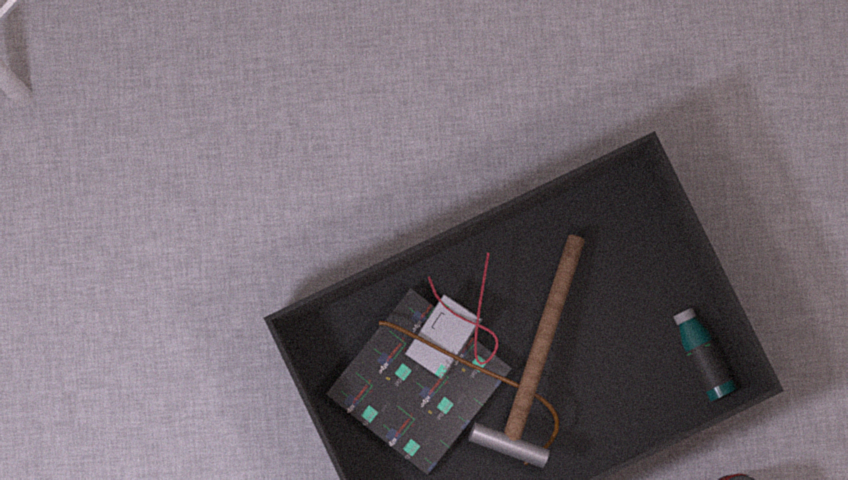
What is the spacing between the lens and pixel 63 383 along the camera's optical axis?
3.44 m

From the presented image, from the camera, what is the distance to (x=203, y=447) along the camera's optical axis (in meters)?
3.43

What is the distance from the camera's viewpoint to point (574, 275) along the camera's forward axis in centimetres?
345.1

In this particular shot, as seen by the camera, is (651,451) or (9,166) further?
(9,166)

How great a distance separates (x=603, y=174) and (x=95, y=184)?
0.74 metres

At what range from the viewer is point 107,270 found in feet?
11.34

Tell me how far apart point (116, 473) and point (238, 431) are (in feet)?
0.60

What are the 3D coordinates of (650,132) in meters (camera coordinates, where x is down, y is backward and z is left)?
(-0.157, -3.478, -0.330)

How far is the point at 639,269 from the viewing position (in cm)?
345.2

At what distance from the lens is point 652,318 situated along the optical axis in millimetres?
3444

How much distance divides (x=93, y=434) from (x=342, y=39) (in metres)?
0.68

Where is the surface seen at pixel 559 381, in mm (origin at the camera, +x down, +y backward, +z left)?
(204, -3434, -195)

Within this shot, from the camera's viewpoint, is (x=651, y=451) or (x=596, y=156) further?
(x=596, y=156)

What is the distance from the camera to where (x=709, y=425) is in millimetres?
3260

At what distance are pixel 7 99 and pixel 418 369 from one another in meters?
0.72

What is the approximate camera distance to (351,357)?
3.44 meters
